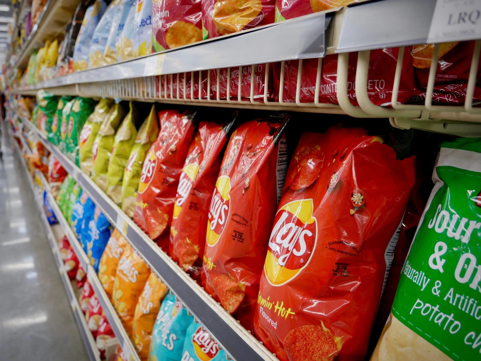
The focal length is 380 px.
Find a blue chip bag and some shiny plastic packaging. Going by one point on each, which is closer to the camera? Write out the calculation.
Blue chip bag: pixel (97, 237), depth ≈ 119.8 cm
Shiny plastic packaging: pixel (243, 214), depth ≈ 58.7 cm
Comparison: 58.7 < 119.8
Answer: shiny plastic packaging
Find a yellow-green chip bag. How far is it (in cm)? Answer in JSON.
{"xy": [138, 162], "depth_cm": 95.0}
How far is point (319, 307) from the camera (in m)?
0.490
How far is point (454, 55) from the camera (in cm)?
39.3
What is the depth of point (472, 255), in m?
0.398
